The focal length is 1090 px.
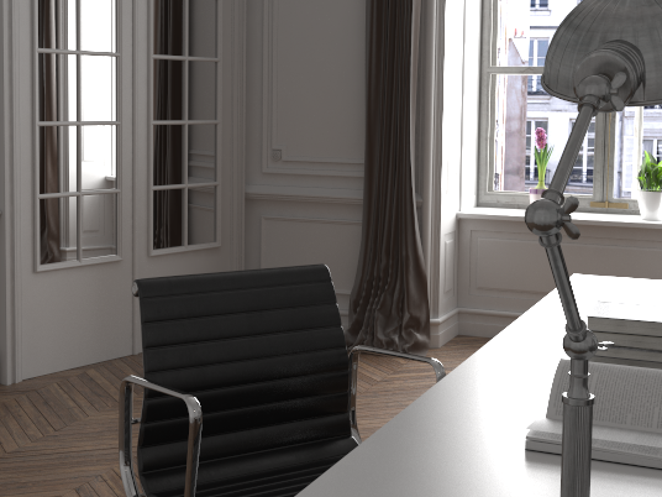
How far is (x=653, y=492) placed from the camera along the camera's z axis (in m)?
1.58

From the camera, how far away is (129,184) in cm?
544

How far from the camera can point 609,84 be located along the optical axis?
1101 mm

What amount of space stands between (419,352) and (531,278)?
2.72ft

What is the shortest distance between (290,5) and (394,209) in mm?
1277

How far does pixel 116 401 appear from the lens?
4743 mm

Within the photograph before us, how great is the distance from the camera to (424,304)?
5706 mm

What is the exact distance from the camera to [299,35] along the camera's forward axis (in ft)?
19.5

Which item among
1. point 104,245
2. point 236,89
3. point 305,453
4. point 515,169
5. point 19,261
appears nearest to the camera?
point 305,453

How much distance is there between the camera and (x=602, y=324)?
7.57ft

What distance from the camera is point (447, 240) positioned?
591 cm

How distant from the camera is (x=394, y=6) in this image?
564cm

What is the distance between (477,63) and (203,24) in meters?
1.60

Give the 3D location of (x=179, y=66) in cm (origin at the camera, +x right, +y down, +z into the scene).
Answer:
(-79, -95, 563)

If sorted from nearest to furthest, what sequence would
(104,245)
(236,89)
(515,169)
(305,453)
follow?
(305,453), (104,245), (236,89), (515,169)

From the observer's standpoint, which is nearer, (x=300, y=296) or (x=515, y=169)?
(x=300, y=296)

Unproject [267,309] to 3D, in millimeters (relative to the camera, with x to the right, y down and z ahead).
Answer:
(-140, 134, 2418)

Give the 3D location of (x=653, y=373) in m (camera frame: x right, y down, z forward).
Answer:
(0.56, 0.21, 1.89)

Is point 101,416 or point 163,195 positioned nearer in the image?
point 101,416

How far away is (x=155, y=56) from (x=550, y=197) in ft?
15.4

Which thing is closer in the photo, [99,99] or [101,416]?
[101,416]

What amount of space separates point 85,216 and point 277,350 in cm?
306

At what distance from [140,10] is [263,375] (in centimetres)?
342
